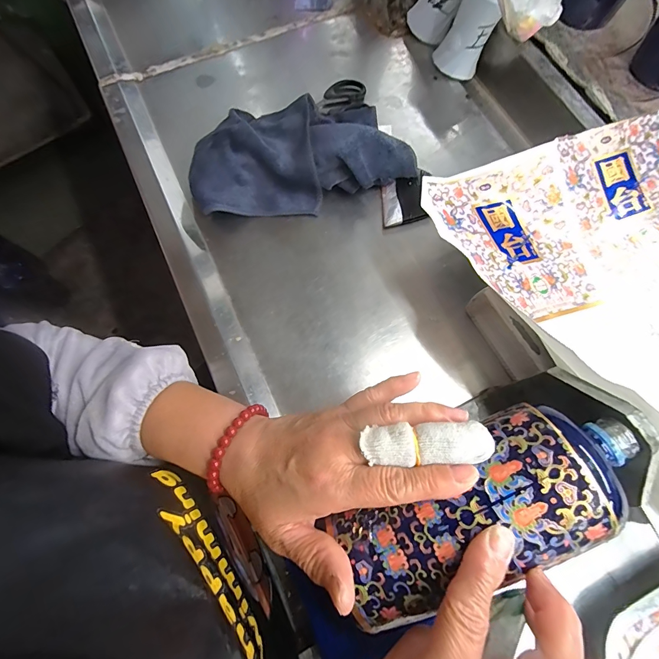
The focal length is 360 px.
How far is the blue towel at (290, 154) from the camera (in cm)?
39.2
